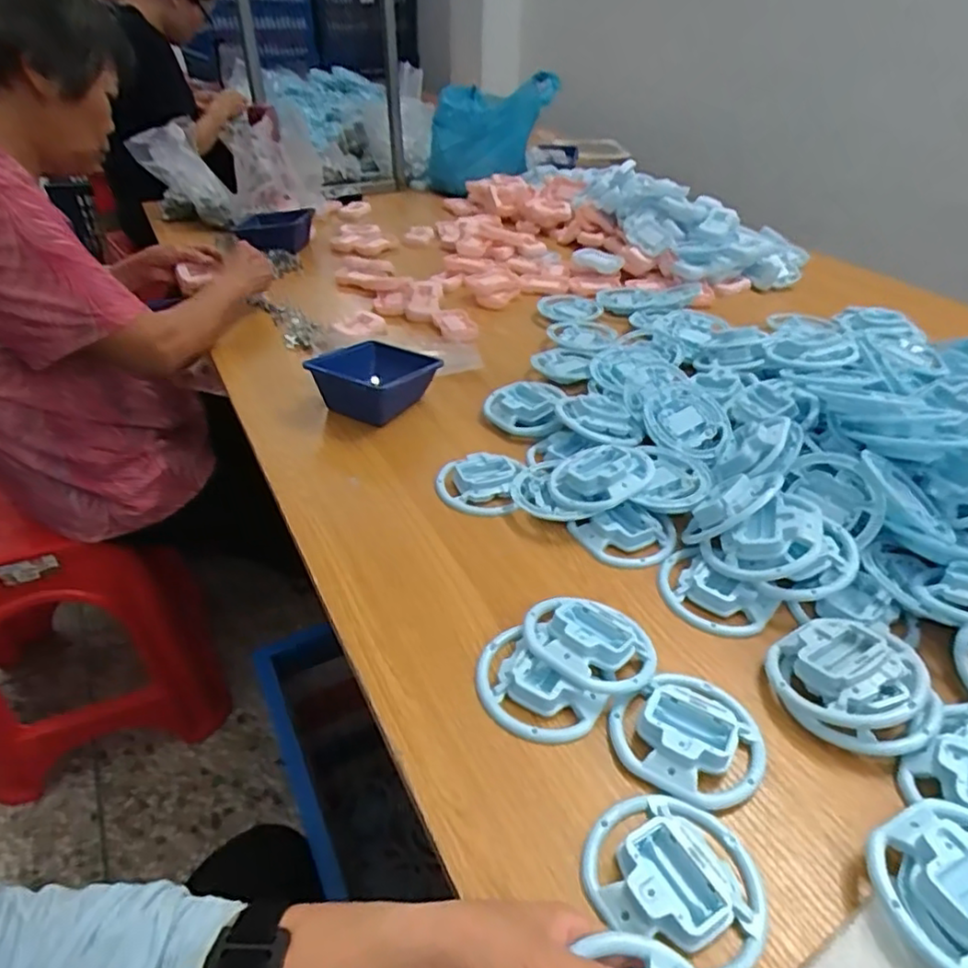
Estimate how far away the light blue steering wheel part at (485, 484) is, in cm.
68.3
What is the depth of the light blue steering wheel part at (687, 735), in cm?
45.1
